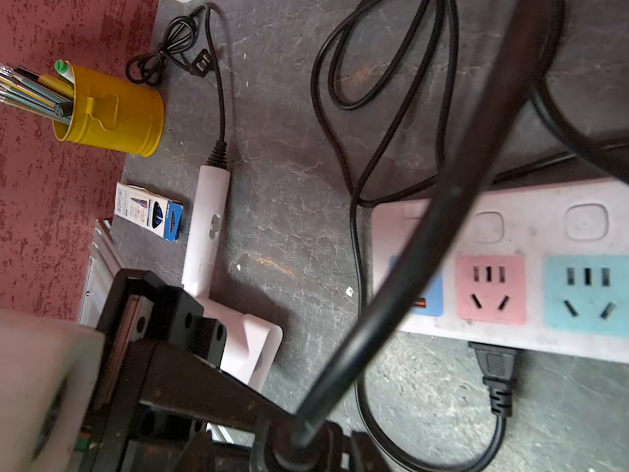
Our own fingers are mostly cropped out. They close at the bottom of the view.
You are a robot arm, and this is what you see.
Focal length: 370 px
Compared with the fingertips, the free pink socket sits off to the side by 4.4 inches to the right.
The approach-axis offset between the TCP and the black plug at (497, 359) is 3.8 inches.
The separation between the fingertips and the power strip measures 6.4 inches.
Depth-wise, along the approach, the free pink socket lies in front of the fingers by 4.4 inches.
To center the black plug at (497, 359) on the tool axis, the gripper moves 4.7 inches to the right and 2.2 inches down.
